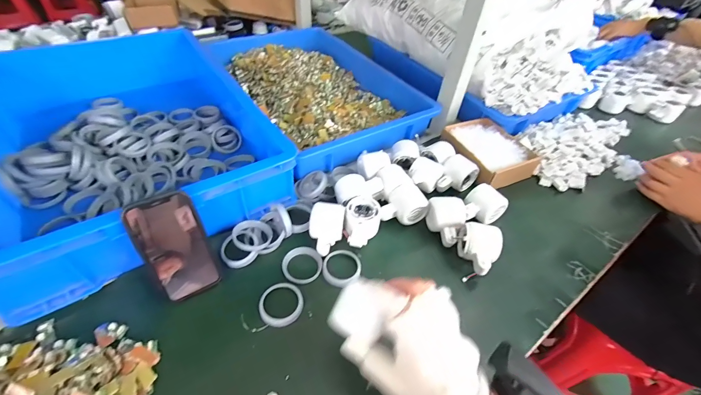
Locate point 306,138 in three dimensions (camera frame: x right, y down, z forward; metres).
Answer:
(-0.091, -0.124, 0.646)

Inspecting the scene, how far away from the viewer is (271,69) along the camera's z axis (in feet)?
2.650

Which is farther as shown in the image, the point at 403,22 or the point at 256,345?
the point at 403,22

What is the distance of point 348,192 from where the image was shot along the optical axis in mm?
536

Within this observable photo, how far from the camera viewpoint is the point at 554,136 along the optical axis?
2.499 feet

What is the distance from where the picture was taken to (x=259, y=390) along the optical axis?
358 millimetres

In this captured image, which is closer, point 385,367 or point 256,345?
point 385,367

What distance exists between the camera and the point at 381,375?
29.5cm

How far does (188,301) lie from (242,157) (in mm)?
309

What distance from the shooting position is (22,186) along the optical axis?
51.4 cm

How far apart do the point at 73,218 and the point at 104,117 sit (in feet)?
0.759

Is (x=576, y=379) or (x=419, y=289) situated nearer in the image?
(x=419, y=289)

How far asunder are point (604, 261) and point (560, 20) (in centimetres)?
61.2

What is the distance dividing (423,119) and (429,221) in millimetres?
269

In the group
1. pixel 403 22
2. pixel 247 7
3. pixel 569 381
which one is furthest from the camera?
pixel 247 7

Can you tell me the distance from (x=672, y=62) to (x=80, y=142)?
1.914 meters

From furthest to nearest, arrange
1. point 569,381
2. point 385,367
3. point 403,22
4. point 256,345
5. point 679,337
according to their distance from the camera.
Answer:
point 569,381 → point 403,22 → point 679,337 → point 256,345 → point 385,367

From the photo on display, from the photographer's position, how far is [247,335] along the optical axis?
0.403m

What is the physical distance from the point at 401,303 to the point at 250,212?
0.316 metres

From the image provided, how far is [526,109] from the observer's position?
68.4 centimetres

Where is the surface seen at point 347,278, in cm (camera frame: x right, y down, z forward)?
(-0.5, 12.2, 46.7)

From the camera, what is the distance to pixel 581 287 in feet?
1.576

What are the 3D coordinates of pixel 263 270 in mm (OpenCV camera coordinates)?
(-133, 111, 470)
